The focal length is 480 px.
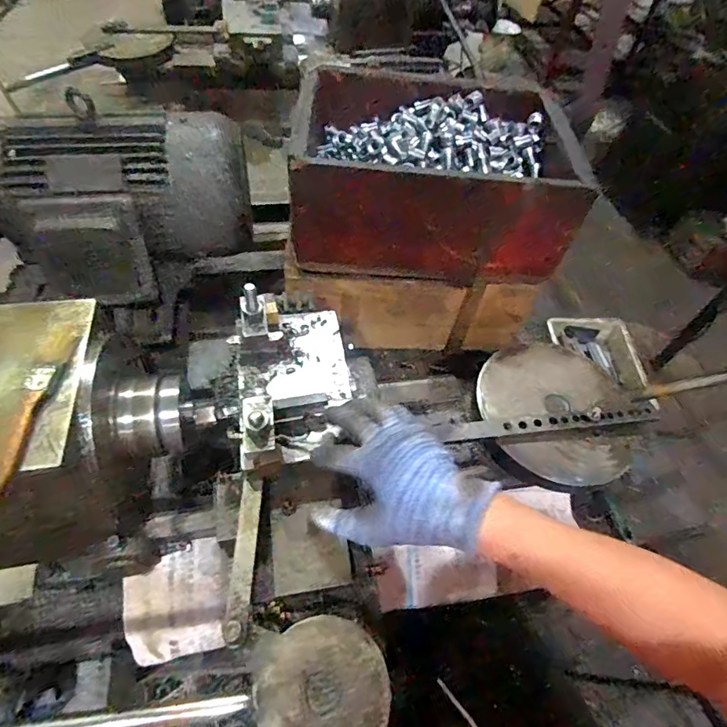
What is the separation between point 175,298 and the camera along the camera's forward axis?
2.300 ft

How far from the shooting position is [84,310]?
398 mm

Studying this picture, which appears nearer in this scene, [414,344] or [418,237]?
[418,237]

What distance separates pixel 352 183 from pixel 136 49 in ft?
3.023

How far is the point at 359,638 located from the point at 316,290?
1.373 feet

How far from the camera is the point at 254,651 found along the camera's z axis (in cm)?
38.0

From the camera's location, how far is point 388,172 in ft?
1.698

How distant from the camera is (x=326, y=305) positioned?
66.2 centimetres

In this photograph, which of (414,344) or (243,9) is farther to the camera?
(243,9)

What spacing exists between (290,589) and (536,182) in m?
0.472

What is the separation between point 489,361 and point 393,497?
286 mm

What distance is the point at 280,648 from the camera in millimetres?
380

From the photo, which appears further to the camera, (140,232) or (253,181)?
(253,181)

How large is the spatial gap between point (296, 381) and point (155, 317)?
0.994ft

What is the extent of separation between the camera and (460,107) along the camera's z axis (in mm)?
645

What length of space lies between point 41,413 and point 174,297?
15.02 inches

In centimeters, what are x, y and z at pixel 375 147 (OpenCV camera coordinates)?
(1.6, -28.6, 61.9)

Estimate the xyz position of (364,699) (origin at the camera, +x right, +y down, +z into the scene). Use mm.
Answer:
(1, 251, 368)

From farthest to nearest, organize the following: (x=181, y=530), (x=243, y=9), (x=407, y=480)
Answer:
(x=243, y=9) → (x=181, y=530) → (x=407, y=480)

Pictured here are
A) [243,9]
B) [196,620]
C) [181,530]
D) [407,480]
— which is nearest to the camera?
[407,480]

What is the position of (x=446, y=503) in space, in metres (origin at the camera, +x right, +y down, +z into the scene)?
(0.061, 0.103, 0.357)

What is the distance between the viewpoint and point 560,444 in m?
0.537

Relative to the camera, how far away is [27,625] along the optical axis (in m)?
0.547
